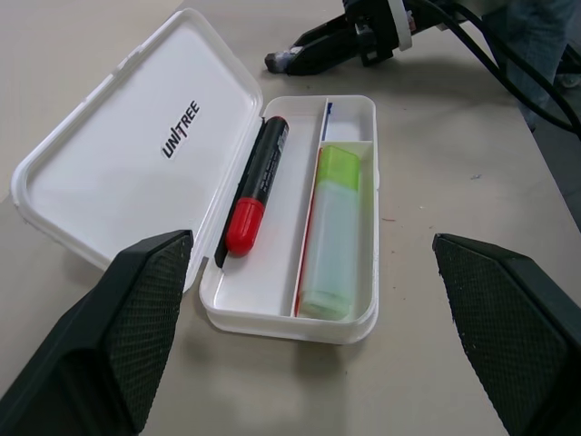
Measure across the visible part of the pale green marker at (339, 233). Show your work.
Actual span ≈ 2.6 cm
Edges: (310, 230), (357, 236)
Span in the image = √((357 - 310)² + (236 - 230)²) = 47 px
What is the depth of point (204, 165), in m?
0.211
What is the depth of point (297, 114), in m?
0.285
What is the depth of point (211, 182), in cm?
21.3
